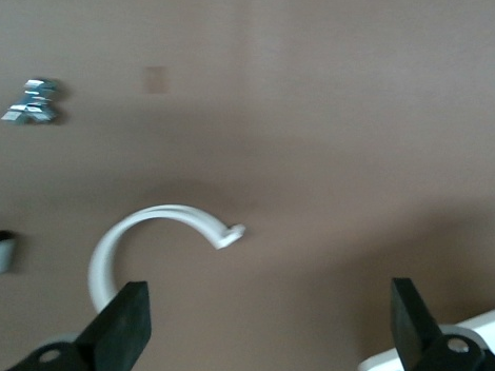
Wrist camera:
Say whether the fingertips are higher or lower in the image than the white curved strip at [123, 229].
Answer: Lower.
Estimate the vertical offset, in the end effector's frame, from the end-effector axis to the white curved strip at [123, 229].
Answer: 7.1 centimetres down.
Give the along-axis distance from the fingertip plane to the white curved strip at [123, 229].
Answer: 28.7 centimetres forward.
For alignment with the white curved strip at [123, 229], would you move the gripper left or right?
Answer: left
